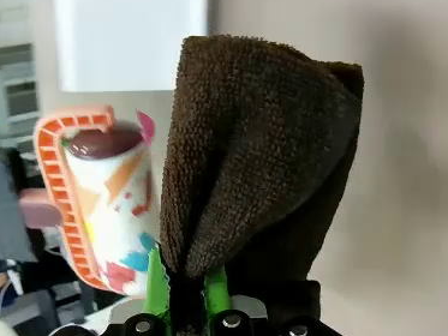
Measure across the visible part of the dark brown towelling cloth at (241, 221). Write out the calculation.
Actual size ≈ 5.3 cm
Edges: (160, 210), (325, 233)
Apparent size = √((325 − 160)² + (233 − 210)²) = 167 px
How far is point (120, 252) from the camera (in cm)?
25.0
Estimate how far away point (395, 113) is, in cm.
20.7
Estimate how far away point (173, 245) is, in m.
0.129
